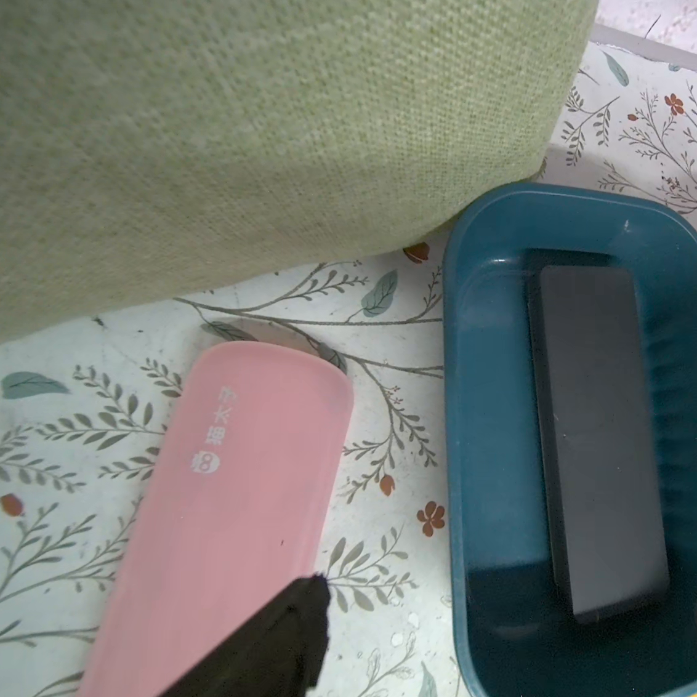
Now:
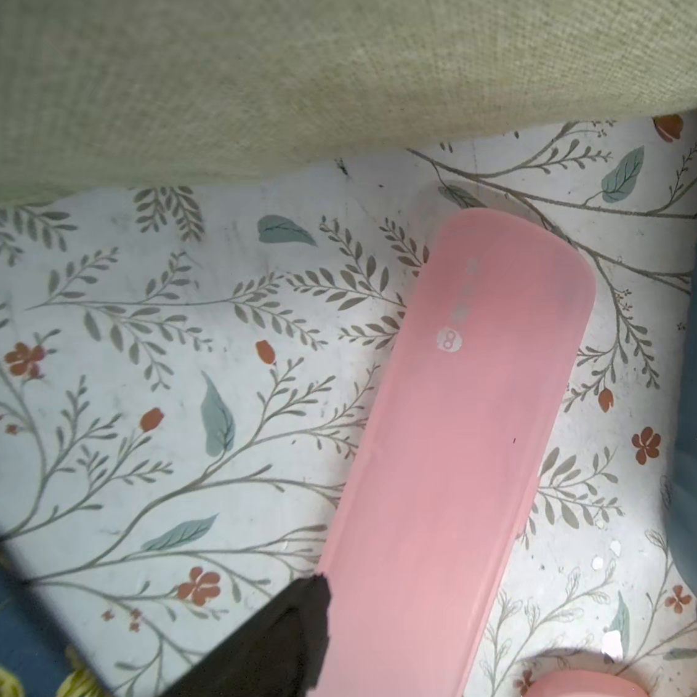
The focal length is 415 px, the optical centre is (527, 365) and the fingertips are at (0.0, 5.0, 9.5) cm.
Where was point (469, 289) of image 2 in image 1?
[230, 411]
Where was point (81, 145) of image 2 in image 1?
out of view
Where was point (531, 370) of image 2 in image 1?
[295, 474]
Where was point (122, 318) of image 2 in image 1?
out of view
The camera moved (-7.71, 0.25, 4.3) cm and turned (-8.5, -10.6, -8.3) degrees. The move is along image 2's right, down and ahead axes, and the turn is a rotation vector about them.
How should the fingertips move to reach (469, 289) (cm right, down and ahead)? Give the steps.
Same point in image 1: (230, 411)
Lens distortion: small
With the camera's turn undone = (230, 411) rotated by (8.5, 10.6, 8.3) degrees = (334, 314)
Disparity in x = 334 - 469 = -135 px
Pixels from centre = 334 - 527 = -193 px
Depth = (focal length * move right - pixels from centre * move ahead) / disparity = (415 * (-7.71) - (-193) * 4.3) / (-135) = (-3199.65 - (-829.9)) / (-135) = -2369.75 / (-135) = 17.6 cm
Right of the camera ~ -2.4 cm
Down from the camera ~ -3.0 cm
Offset = (right, down, depth) - fingertips = (-2.4, -3.0, 17.6) - (0.0, 5.0, 9.5) = (-2.4, -8.0, 8.1) cm
Between the fingers? no
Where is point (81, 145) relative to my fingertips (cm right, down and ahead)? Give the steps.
Same point in image 1: out of view, so can't triangulate
Depth ~ 9.7 cm
Right of the camera ~ -10.5 cm
Down from the camera ~ -4.9 cm
Offset = (right, down, depth) - fingertips = (-10.5, -4.9, 9.7) - (0.0, 5.0, 9.5) = (-10.5, -9.9, 0.2) cm
Between the fingers? no
